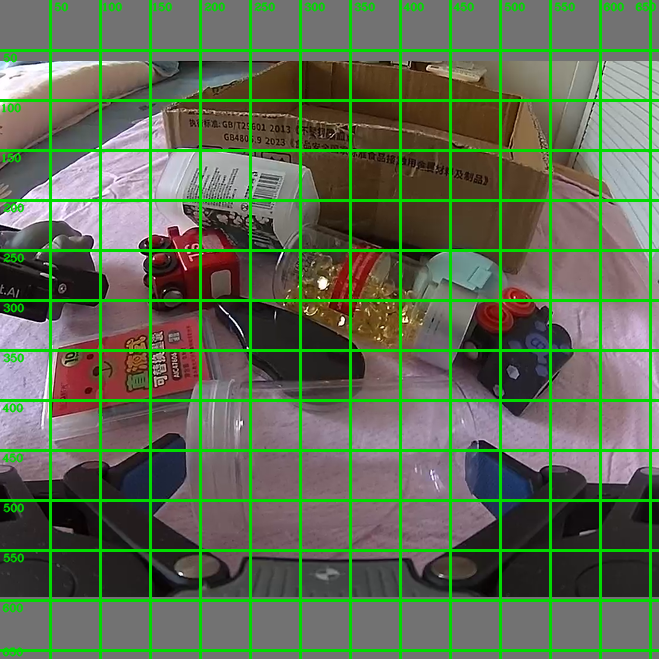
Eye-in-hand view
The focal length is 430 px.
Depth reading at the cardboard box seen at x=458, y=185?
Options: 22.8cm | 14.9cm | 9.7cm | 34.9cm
22.8cm
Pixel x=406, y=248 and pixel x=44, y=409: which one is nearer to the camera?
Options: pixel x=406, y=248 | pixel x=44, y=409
pixel x=44, y=409
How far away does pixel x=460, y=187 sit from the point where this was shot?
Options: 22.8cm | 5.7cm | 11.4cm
22.8cm
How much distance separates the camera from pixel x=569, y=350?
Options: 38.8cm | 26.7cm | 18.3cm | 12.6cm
18.3cm
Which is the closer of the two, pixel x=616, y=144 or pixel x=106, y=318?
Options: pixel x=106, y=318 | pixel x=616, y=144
pixel x=106, y=318
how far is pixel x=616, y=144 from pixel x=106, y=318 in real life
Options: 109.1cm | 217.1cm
109.1cm
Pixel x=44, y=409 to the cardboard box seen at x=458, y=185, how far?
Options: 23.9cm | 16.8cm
23.9cm
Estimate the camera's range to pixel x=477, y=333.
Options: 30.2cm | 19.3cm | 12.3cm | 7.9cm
19.3cm
